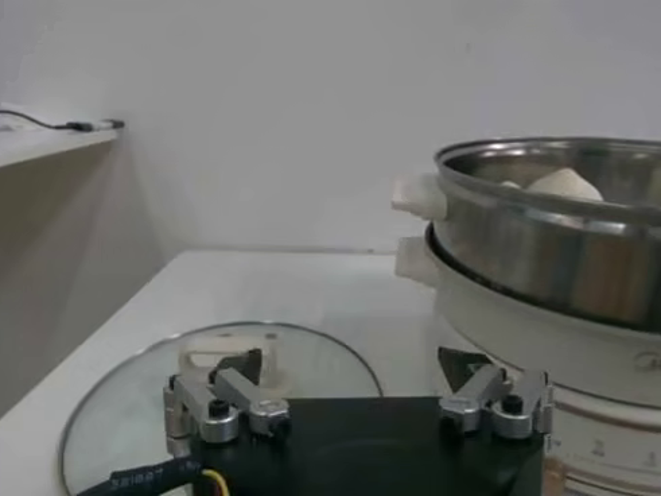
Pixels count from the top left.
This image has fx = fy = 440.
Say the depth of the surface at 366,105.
Around 26.7 inches.
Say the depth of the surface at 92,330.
Around 34.5 inches.
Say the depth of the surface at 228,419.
Around 6.2 inches.
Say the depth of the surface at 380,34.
Around 25.3 inches.
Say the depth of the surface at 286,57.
Around 26.3 inches.
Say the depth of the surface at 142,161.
Around 29.4 inches.
